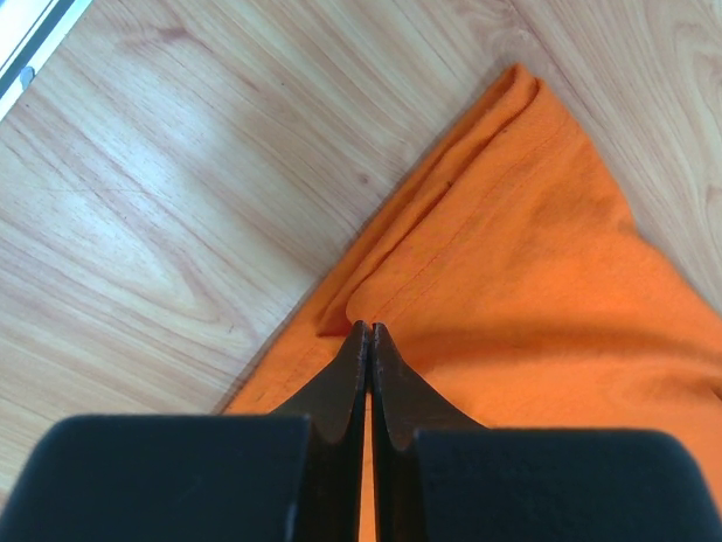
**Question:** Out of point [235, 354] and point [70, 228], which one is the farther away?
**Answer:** point [235, 354]

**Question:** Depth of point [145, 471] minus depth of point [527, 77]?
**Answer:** approx. -112mm

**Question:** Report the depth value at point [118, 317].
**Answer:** approx. 152mm

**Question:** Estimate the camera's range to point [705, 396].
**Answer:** approx. 221mm

